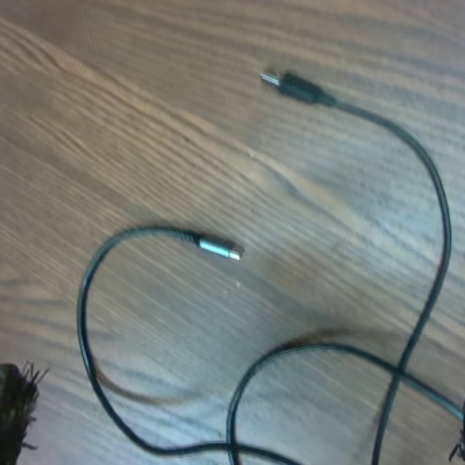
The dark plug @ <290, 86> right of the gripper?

Yes.

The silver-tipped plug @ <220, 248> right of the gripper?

No.

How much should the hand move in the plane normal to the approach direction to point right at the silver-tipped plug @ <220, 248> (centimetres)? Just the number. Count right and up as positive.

[-2.3, -6.5]

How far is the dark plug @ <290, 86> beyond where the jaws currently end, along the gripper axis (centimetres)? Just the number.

22.9

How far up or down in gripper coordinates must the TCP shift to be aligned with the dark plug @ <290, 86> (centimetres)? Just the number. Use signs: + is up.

3.6

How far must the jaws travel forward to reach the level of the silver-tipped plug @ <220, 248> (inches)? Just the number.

7.7

